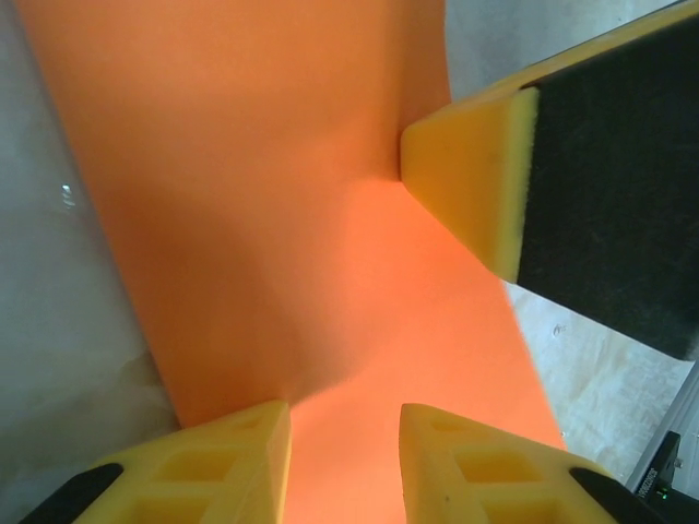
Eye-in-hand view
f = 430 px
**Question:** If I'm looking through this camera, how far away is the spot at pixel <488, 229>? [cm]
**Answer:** about 7.2 cm

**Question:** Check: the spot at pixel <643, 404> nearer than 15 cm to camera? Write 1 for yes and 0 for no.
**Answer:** 0

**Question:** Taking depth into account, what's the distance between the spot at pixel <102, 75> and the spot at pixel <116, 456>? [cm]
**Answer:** about 5.7 cm

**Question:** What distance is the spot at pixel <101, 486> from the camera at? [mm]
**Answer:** about 59 mm

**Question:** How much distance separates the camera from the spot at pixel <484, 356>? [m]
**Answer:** about 0.150 m

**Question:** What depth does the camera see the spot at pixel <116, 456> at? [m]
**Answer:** about 0.066 m

